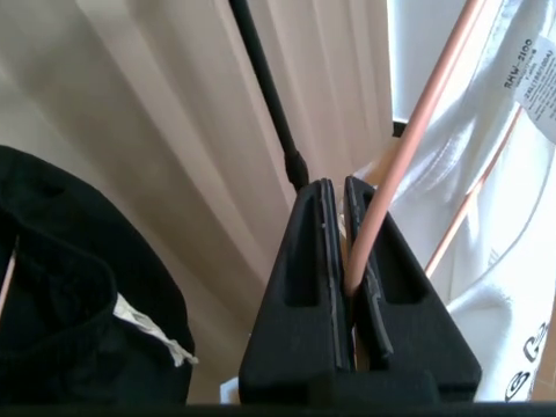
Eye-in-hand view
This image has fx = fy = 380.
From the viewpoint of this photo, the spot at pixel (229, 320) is 1077 mm away.
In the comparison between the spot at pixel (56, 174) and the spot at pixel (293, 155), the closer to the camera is the spot at pixel (56, 174).
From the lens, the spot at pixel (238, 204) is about 933 mm away.
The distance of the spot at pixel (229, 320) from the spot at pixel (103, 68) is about 724 mm.
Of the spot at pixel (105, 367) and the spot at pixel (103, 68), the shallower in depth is the spot at pixel (105, 367).
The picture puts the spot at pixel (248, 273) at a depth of 1065 mm.
